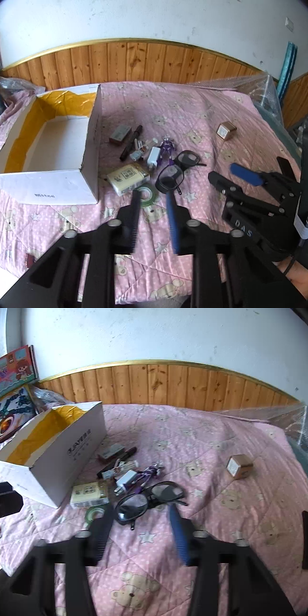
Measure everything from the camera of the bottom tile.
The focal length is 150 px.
Estimate the distance from the camera to the white charger at pixel (125, 480). -> Around 29.3 centimetres
Which object lies further away from the lens, the small brown cube box at pixel (239, 466) or the tissue pack at pixel (89, 494)? -> The small brown cube box
How far is the white charger at pixel (125, 480) away from the green tape roll at pixel (94, 513)? -> Around 9.5 centimetres
Range to the spot at (173, 370)? -> Around 57.0 centimetres
